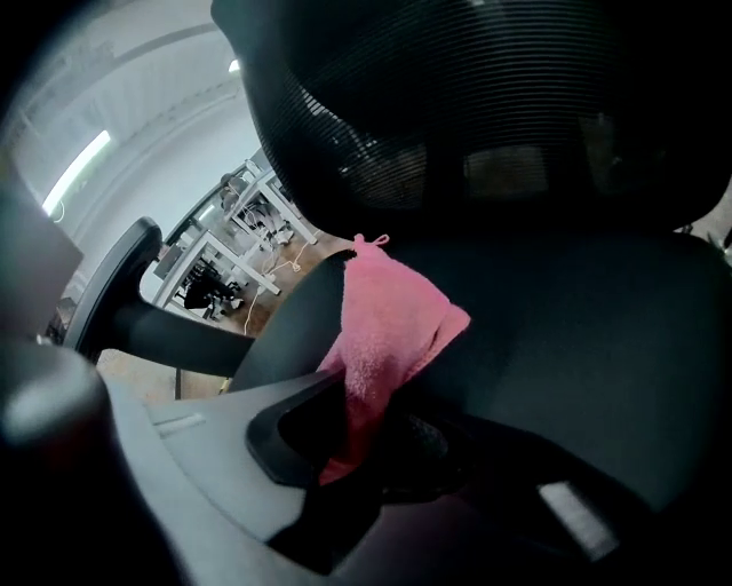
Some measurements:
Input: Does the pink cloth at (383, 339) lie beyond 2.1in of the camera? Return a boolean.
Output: True
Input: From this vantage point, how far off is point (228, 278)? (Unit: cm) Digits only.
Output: 216
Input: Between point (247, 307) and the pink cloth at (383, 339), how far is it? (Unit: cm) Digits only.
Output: 186
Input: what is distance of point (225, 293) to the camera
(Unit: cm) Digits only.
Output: 172
